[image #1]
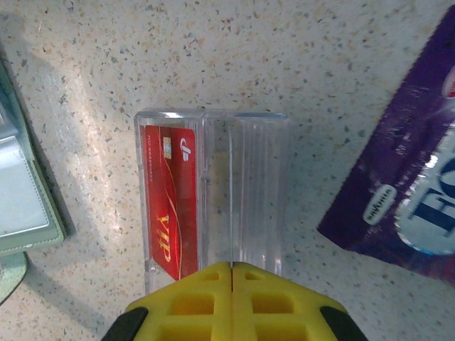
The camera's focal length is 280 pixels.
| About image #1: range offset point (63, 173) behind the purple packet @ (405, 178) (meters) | 0.040 |
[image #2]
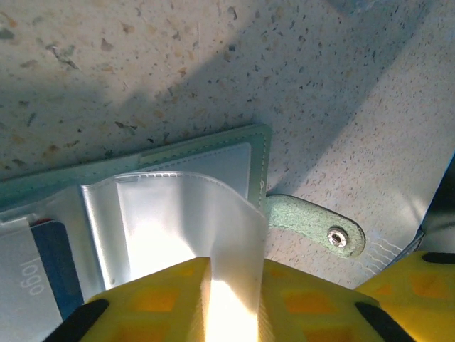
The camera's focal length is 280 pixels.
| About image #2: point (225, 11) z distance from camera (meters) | 0.089 |
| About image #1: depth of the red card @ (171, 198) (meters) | 0.146 |
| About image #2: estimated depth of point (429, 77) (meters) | 0.238 |
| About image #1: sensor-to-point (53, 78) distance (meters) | 0.170 |
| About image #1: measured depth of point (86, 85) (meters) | 0.169 |
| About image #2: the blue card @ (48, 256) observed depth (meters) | 0.072 |
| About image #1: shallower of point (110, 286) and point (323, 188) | point (323, 188) |
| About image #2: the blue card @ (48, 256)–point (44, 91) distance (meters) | 0.042 |
